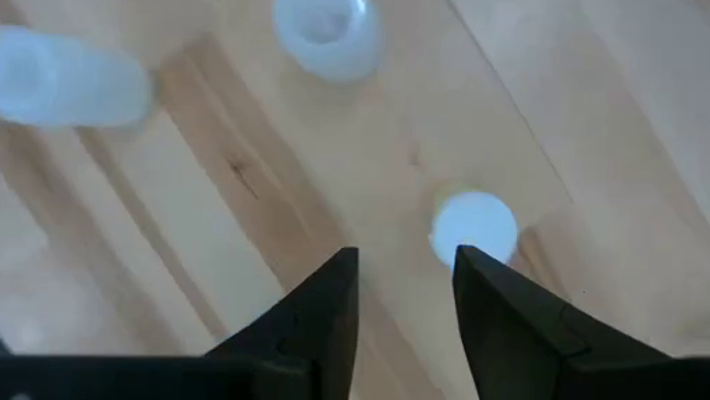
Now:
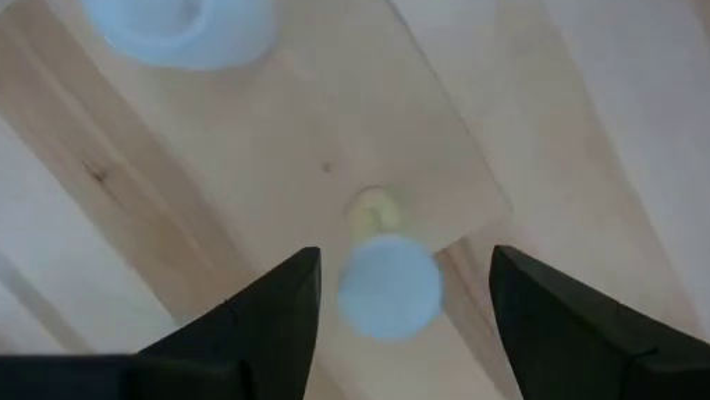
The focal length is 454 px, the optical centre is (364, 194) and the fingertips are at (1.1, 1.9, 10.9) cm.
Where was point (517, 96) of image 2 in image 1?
[575, 105]
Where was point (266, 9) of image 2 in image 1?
[378, 36]
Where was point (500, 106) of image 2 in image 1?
[561, 113]
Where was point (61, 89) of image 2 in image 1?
[218, 102]
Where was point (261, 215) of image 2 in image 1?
[358, 199]
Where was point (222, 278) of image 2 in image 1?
[323, 252]
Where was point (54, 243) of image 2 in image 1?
[197, 220]
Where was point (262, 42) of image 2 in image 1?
[372, 62]
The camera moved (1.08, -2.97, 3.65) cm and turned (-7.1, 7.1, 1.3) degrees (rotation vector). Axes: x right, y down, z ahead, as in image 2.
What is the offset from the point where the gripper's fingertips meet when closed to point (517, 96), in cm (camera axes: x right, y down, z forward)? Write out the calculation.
Same point in image 1: (575, 105)
Lens distortion: small
Without the rotation = (575, 105) rotated by (7.1, -7.1, -1.3) degrees = (513, 46)
Shift in y = 46 − 96 = -50 px
Pixels from centre = 46 − 194 = -148 px
Depth = (focal length × move down − pixels from centre × move ahead) / shift = (454 × (-2.97) − (-148) × 3.65) / (-50) = (-1348.38 − (-540.2)) / (-50) = -808.18 / (-50) = 16.2 cm
Right of the camera = (x − centre x) × depth / focal length = (517 − 364) × 16.2 / 454 = 5.5 cm
Down from the camera = (y − centre y) × depth / focal length = (96 − 194) × 16.2 / 454 = -3.5 cm
Offset = (right, down, depth) − fingertips = (5.5, -3.5, 16.2) − (1.1, 1.9, 10.9) = (4.4, -5.4, 5.3) cm
Would the fingertips close on that exact spot? no
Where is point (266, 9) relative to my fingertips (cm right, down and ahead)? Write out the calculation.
Same point in image 1: (378, 36)
Lens distortion: small
Without the rotation = (378, 36) rotated by (7.1, -7.1, -1.3) degrees = (316, -31)
Shift in x = 316 − 266 = 50 px
Pixels from centre = 316 − 364 = -48 px
Depth = (focal length × move right − pixels from centre × move ahead) / shift = (454 × 1.08 − (-48) × 3.65) / 50 = (490.32 − (-175.2)) / 50 = 665.52 / 50 = 13.3 cm
Right of the camera = (x − centre x) × depth / focal length = (266 − 364) × 13.3 / 454 = -2.9 cm
Down from the camera = (y − centre y) × depth / focal length = (9 − 194) × 13.3 / 454 = -5.4 cm
Offset = (right, down, depth) − fingertips = (-2.9, -5.4, 13.3) − (1.1, 1.9, 10.9) = (-4.0, -7.3, 2.4) cm
Would the fingertips close on that exact spot? no
